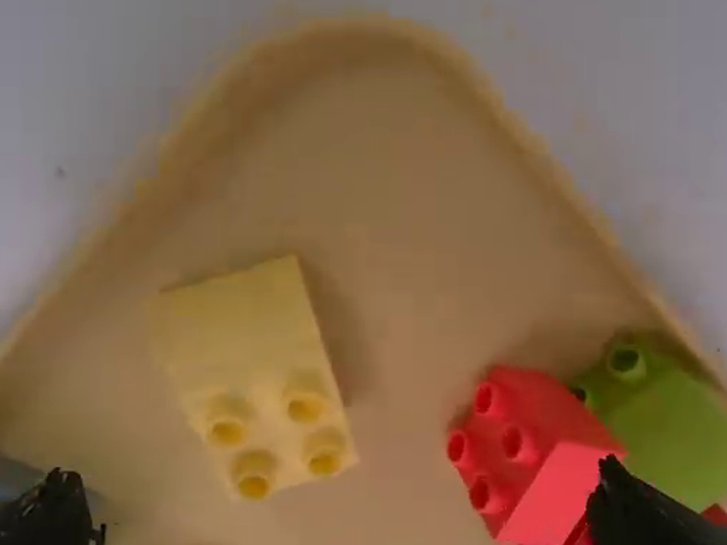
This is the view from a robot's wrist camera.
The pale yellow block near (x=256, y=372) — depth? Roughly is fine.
115 millimetres, roughly.

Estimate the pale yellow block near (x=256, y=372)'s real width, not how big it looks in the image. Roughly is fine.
roughly 31 millimetres

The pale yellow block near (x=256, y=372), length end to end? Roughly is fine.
It measures roughly 50 millimetres.

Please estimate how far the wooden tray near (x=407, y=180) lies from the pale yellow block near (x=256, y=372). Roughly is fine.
Straight line: 52 millimetres.

